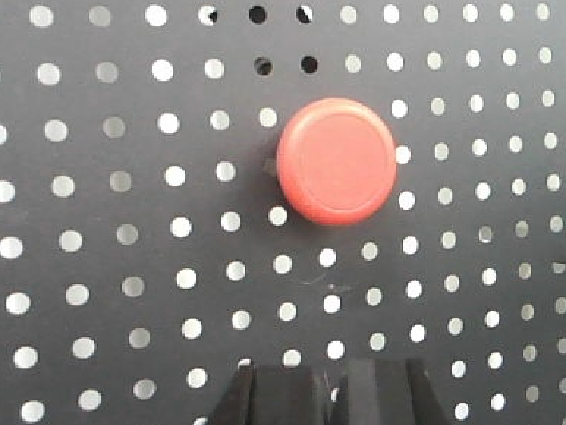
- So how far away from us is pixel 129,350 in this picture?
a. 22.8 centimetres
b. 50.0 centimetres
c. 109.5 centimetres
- a. 22.8 centimetres
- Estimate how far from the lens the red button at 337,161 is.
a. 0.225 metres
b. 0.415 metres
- a. 0.225 metres
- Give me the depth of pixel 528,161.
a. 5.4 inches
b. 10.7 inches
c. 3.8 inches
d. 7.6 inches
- b. 10.7 inches
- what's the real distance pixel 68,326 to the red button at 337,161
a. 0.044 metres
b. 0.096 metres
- b. 0.096 metres
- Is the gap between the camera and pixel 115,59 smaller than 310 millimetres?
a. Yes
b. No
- a. Yes
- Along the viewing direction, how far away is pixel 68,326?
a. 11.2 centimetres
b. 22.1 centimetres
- b. 22.1 centimetres
